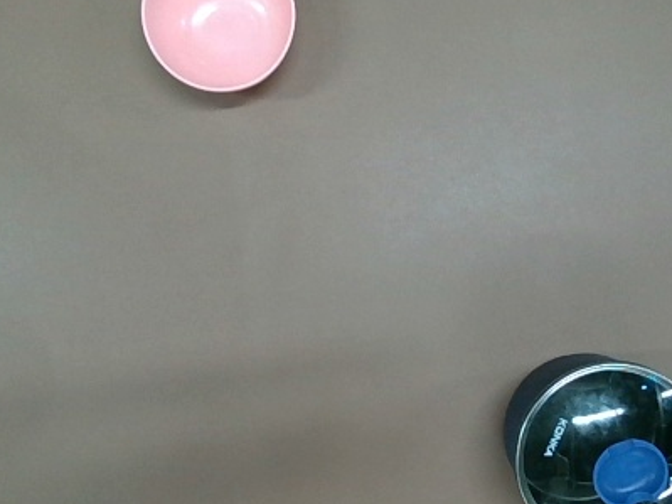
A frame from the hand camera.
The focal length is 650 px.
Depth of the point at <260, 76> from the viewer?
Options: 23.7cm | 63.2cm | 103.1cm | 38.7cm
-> 63.2cm
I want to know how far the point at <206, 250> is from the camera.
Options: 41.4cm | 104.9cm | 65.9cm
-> 65.9cm
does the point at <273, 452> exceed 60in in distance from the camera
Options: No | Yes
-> No
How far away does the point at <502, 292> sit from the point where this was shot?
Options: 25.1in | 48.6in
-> 25.1in
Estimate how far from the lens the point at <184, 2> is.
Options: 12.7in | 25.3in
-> 25.3in
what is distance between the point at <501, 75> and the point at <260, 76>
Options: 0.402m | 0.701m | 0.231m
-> 0.231m
